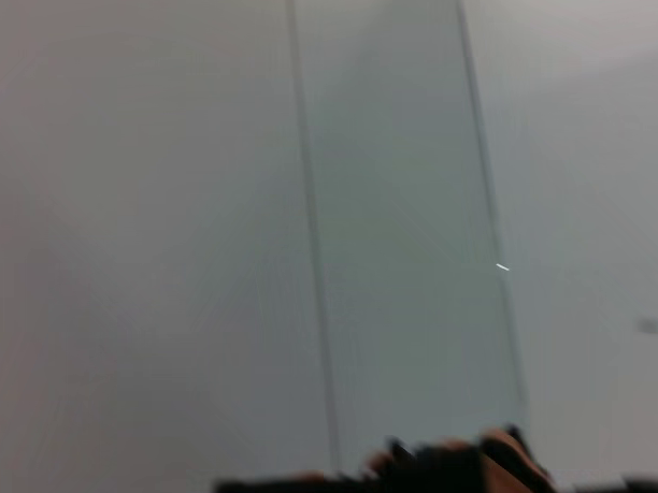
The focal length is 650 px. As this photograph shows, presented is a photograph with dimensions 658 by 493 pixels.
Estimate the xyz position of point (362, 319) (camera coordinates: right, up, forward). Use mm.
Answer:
(42, -90, 802)

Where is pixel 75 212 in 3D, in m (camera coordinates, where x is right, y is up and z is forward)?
(-0.225, 0.031, 0.581)

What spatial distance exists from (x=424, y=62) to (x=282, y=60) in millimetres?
292

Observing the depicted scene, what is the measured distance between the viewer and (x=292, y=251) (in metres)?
0.745

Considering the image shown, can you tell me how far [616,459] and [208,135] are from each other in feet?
2.192

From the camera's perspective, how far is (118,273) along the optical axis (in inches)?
23.52

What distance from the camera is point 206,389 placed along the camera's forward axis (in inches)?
25.01

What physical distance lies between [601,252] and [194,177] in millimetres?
564

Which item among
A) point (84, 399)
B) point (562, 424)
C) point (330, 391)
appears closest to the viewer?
point (84, 399)

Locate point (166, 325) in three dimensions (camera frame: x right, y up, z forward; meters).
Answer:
(-0.154, -0.075, 0.618)

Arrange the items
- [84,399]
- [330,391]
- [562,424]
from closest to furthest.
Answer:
[84,399]
[330,391]
[562,424]

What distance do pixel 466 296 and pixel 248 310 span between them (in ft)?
1.245

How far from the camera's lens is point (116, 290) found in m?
0.593

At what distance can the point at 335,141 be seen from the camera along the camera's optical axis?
834 mm

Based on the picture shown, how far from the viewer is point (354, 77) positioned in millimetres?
882

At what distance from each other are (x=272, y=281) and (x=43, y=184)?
0.256 metres

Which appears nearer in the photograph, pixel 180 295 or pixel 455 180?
pixel 180 295

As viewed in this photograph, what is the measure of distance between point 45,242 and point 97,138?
109mm

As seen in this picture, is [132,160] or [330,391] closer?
[132,160]

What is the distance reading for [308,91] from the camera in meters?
0.809

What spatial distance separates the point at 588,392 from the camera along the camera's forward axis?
0.901 meters

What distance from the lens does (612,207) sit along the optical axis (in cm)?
89.8

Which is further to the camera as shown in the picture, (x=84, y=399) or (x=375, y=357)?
(x=375, y=357)
